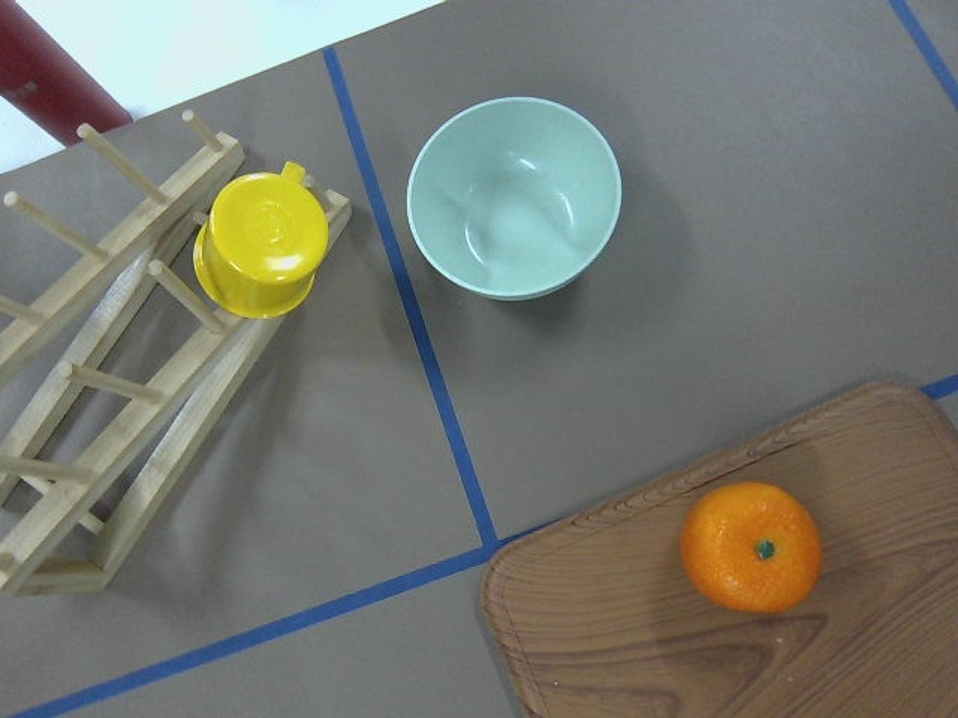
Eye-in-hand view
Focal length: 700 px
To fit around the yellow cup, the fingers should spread 3 inches.
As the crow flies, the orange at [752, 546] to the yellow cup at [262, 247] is 12 inches.
